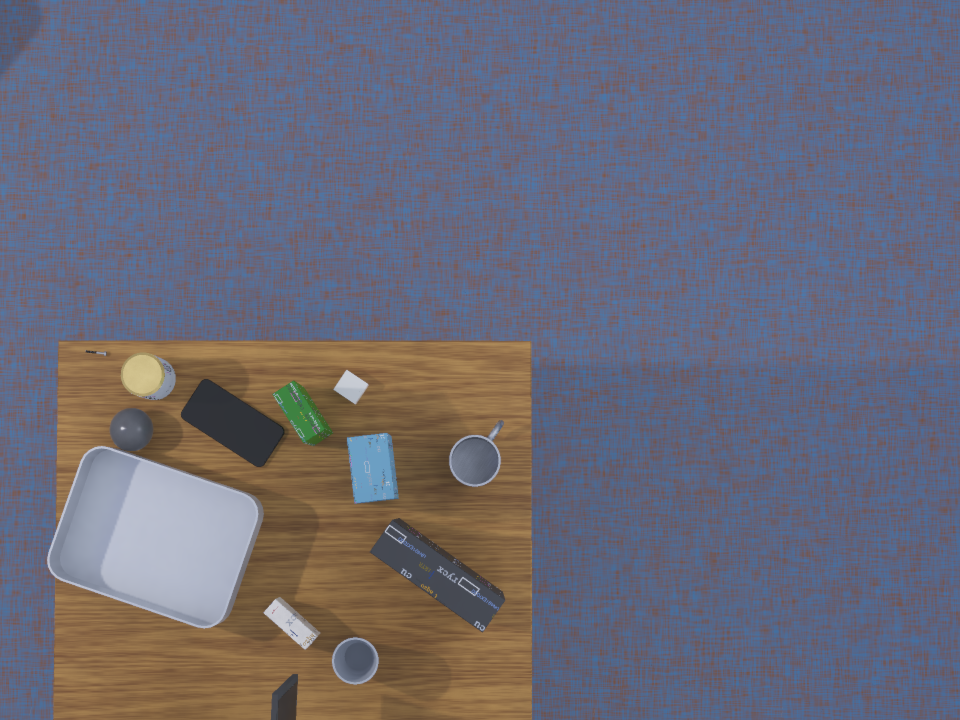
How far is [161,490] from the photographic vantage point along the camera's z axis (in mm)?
3203

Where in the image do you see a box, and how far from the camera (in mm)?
(292, 622), 3120 mm

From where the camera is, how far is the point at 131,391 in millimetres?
3095

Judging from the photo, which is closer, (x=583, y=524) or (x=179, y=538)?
(x=179, y=538)

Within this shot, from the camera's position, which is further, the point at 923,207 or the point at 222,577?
the point at 923,207

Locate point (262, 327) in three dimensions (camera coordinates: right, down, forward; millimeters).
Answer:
(-411, -61, 3913)

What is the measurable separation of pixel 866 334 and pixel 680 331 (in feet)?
1.154

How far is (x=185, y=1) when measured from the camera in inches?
155.70

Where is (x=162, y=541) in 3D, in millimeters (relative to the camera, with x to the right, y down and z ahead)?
(-490, 280, 3198)

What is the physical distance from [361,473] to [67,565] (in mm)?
510

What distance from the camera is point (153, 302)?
12.848 feet

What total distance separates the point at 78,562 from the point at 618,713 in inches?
45.63

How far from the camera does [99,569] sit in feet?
10.481

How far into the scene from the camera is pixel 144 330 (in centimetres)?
391.2

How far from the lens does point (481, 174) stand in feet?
12.907

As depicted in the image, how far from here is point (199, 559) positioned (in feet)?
10.485

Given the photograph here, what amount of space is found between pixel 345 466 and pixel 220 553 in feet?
0.769

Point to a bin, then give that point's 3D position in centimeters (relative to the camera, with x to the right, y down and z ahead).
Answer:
[155, 537], at (-50.1, 27.4, 319.8)
